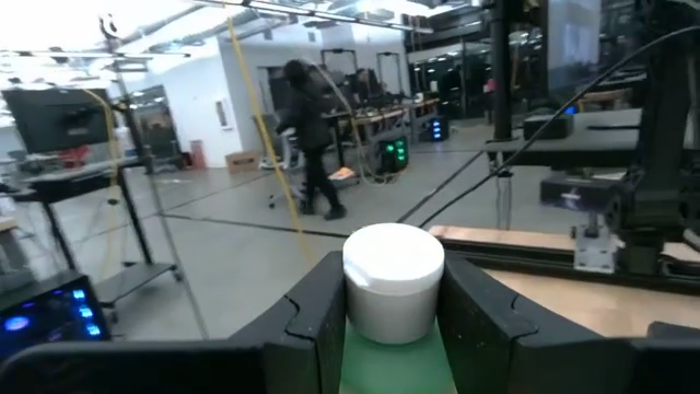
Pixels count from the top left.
Prompt: I'm wondering how far pixel column 241, row 188 is from pixel column 667, row 134. Give it in millimeters. Answer in JSON.
Response: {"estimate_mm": 5297}

Prompt: Of the white cap at pixel column 393, row 280 and pixel column 528, row 157, which one is farther from the camera? Answer in JSON.
Response: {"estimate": "pixel column 528, row 157"}

Prompt: Need depth of pixel column 241, row 188 from the camera. Give it in millimeters. Answer in JSON.
Response: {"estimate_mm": 5319}

Prompt: Depth to pixel column 296, row 316, please. Give it in millimeters. Answer in JSON.
Response: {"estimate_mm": 66}

Prompt: Is the camera more than 1000 millimeters away from pixel column 667, row 310? Answer in JSON.
Response: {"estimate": false}

